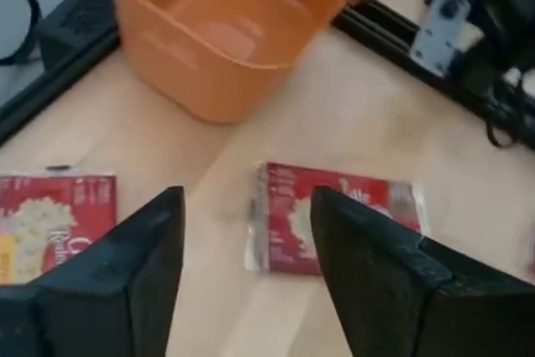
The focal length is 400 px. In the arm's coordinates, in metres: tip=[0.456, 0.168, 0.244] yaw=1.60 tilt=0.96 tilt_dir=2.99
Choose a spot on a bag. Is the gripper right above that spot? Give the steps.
Bag: pixel (45, 226)
Going straight down, the gripper lands at: (151, 333)
Offset right in the image ~ -0.091 m
Offset up in the image ~ 0.071 m
Image right, in the arm's axes = (cos(yaw), sin(yaw)) = (cos(1.60), sin(1.60)) = (-0.029, 1.000)
Image up, in the arm's axes = (-sin(yaw), cos(yaw)) = (-1.000, -0.029)
Move = offset right * image right + offset up * image up = -0.091 * (-0.029, 1.000) + 0.071 * (-1.000, -0.029) = (-0.068, -0.093) m
Target = tip + move = (0.456, 0.168) + (-0.068, -0.093) = (0.388, 0.075) m
Length of the move = sqrt((-0.068)**2 + (-0.093)**2) = 0.115 m
Lined up (within 0.02 m)? 0.115 >= 0.02, so no
